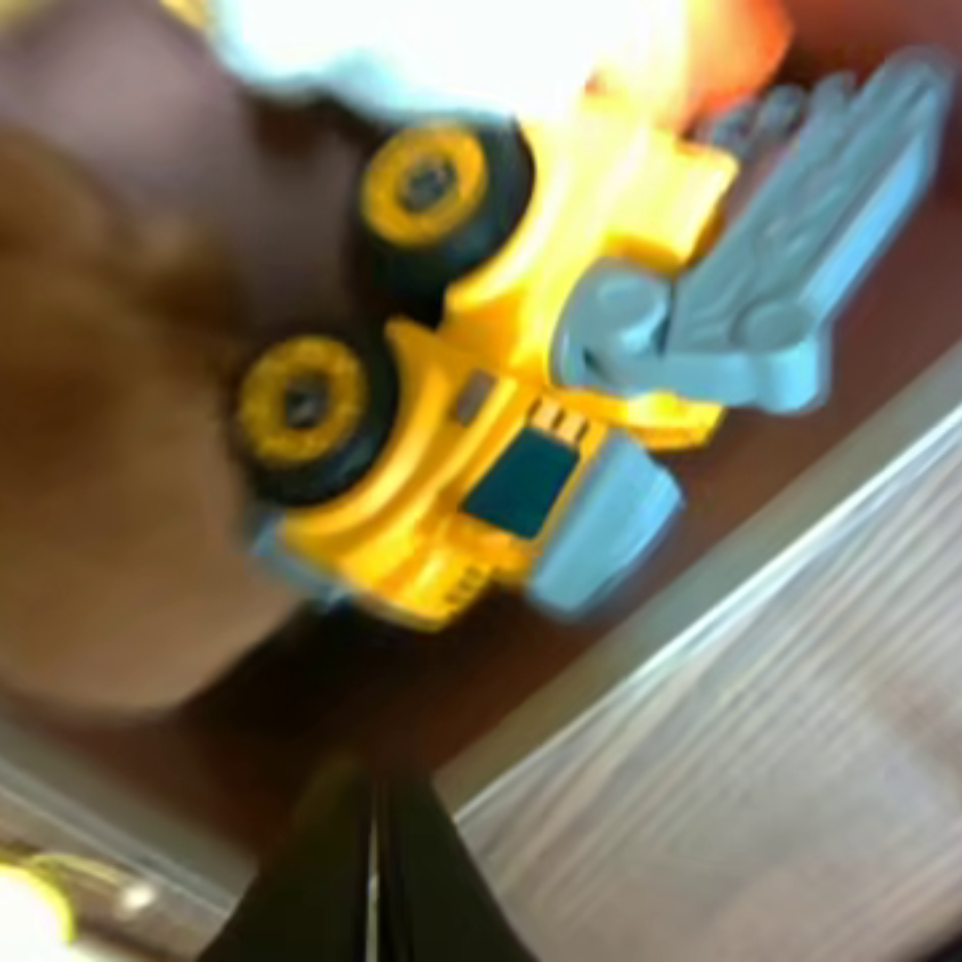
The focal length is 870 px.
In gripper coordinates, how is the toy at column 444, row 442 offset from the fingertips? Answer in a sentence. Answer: The move is 0.5 inches right, 0.6 inches up and 2.4 inches forward.
